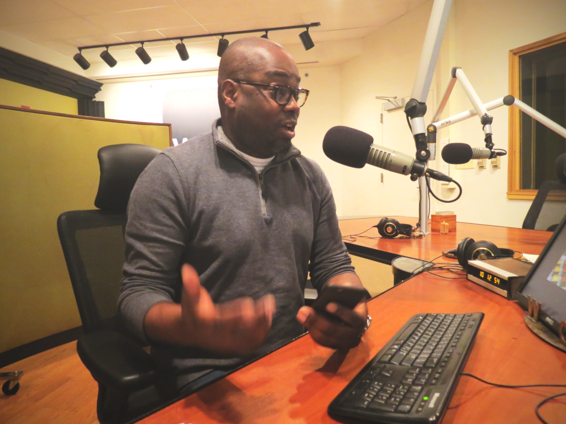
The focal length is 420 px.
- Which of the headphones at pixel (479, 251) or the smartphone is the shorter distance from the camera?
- The smartphone, by the look of it.
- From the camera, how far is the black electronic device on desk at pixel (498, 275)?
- 92.0 cm, roughly.
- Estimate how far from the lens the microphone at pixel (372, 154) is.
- Roughly 89.3 cm from the viewpoint.
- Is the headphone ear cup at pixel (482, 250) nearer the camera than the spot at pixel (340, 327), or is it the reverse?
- the spot at pixel (340, 327)
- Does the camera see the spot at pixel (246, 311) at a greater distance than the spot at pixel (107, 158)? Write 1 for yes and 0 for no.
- 0
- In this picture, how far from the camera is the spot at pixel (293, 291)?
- 96.8 cm, roughly.
